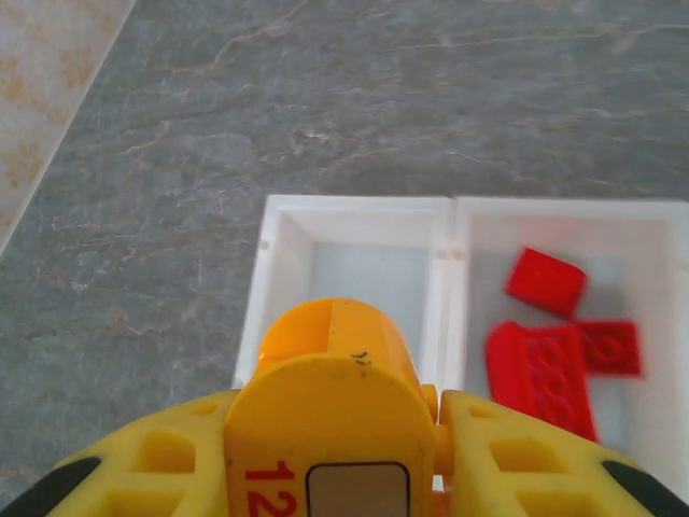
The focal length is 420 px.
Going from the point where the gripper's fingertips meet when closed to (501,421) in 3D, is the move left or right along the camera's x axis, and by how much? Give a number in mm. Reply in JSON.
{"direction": "right", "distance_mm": 27}

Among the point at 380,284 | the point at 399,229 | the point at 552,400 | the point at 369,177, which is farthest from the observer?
the point at 369,177

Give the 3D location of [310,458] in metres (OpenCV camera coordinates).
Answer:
(-0.006, 0.033, 0.068)

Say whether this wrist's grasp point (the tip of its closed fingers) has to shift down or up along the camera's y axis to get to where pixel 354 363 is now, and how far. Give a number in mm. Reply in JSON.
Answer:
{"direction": "up", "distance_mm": 18}

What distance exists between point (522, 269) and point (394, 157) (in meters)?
0.141

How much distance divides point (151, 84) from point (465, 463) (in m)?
0.499

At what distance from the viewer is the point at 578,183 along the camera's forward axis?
309 millimetres

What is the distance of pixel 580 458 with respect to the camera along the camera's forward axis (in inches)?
2.50

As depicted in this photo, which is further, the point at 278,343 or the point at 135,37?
the point at 135,37

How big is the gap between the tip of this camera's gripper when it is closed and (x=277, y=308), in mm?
198

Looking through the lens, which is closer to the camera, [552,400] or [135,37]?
[552,400]

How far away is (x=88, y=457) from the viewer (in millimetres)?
62

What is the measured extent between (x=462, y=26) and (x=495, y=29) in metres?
0.029

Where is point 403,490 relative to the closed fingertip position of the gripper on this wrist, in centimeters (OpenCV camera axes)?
(0.9, 0.4, -2.4)

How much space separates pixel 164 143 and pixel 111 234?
10.4cm

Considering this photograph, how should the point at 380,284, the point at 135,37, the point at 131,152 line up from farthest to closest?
the point at 135,37 → the point at 131,152 → the point at 380,284

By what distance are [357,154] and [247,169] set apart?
0.345 feet

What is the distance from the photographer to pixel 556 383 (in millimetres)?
235

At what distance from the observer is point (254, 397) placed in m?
0.067

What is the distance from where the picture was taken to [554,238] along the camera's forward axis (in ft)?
0.850

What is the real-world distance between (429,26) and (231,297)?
0.299 metres

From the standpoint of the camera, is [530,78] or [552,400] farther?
[530,78]

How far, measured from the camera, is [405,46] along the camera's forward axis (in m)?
0.380

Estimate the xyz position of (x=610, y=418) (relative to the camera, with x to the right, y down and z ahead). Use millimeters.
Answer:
(166, 103, 264)

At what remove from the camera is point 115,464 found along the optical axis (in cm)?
6.1

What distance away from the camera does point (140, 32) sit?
0.478 m

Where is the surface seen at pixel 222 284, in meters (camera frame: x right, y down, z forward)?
(-0.109, 0.026, 0.362)
